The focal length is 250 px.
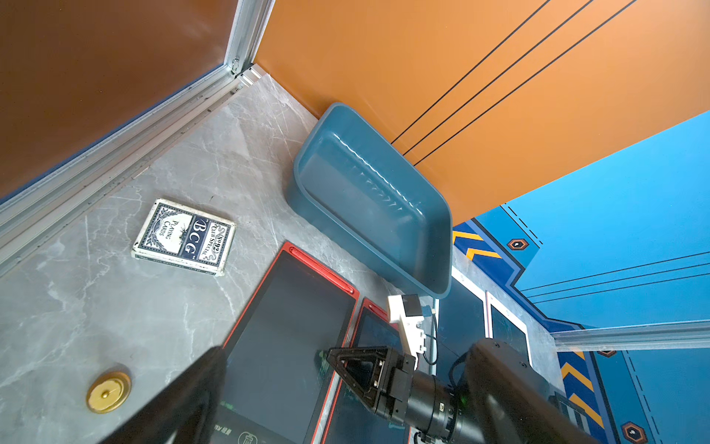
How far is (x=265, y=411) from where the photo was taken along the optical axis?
0.282 meters

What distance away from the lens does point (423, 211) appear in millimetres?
593

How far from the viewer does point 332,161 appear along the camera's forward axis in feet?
1.636

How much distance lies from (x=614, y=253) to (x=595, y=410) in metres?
0.453

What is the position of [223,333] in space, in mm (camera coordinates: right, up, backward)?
(-143, -125, -287)

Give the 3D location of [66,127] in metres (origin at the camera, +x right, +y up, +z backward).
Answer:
(-0.300, 0.090, -0.265)

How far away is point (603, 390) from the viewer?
0.705 metres

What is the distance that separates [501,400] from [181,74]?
1.685 ft

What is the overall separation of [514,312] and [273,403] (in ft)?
2.335

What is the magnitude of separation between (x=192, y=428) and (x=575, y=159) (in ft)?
2.065

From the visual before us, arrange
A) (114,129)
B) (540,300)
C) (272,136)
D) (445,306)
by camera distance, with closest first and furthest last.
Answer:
(114,129) < (272,136) < (445,306) < (540,300)

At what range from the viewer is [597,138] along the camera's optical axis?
0.427 m

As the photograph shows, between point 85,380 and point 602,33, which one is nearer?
point 85,380

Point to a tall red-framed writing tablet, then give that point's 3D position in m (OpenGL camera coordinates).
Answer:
(284, 330), at (-0.083, -0.137, -0.326)

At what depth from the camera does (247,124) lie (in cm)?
41.6

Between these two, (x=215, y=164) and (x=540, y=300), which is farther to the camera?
(x=540, y=300)

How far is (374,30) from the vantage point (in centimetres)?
41.7

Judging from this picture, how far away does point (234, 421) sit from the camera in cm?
26.3
